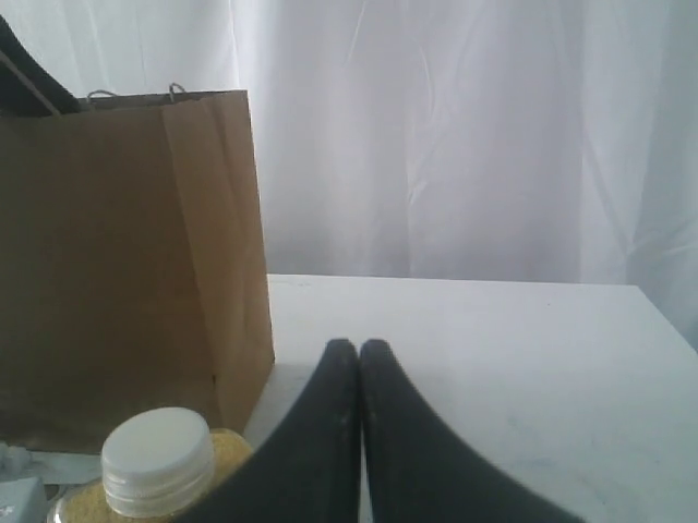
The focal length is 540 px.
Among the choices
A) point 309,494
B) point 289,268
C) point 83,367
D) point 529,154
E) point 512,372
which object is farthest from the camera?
point 289,268

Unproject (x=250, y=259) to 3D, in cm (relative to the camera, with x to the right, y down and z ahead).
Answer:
(-8.3, 1.7, 46.2)

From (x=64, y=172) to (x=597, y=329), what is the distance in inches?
21.96

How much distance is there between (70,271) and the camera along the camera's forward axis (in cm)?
36.7

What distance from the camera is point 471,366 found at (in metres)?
0.545

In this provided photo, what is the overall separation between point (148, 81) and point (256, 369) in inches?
20.90

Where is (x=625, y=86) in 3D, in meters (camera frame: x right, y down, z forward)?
(0.360, -0.199, 0.704)

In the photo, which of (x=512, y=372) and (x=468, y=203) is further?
(x=468, y=203)

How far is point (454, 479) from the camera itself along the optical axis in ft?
0.217

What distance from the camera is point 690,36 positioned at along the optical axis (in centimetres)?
66.8

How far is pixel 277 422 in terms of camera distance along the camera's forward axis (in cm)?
46.7

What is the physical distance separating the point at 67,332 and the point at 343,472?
1.238 feet

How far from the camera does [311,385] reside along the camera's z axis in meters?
0.095

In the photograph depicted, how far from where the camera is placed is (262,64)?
77.1 centimetres

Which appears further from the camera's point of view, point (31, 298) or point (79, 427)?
point (79, 427)

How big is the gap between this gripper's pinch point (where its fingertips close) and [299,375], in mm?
431

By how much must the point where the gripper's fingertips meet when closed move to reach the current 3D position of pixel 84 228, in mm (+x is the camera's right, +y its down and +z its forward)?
(-173, -41, 233)

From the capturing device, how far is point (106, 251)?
361 millimetres

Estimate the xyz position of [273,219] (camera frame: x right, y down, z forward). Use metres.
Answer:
(-0.118, -0.033, 0.856)

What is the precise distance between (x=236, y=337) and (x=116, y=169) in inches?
6.58

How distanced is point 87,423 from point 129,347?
0.285ft

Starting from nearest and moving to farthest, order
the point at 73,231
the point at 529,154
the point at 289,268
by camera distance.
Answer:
1. the point at 73,231
2. the point at 529,154
3. the point at 289,268

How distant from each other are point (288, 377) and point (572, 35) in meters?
0.553

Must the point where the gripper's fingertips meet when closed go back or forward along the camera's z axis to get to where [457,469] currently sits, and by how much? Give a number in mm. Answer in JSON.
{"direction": "back", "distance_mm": 51}

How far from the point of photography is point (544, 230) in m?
0.793

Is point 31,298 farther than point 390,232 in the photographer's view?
No

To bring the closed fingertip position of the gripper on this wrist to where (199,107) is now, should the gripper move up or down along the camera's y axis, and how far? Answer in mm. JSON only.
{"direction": "up", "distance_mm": 120}
